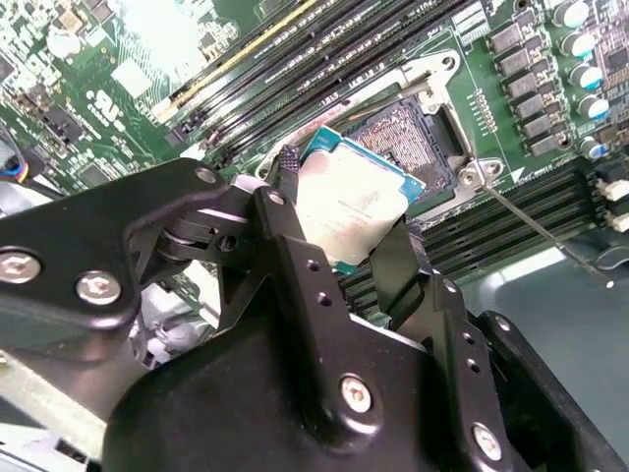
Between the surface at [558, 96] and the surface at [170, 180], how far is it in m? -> 0.163 meters
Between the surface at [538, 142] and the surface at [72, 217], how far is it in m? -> 0.179 meters
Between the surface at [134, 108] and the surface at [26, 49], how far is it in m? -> 0.046 meters
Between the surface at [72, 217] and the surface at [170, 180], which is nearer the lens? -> the surface at [72, 217]
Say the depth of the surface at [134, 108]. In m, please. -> 0.174 meters
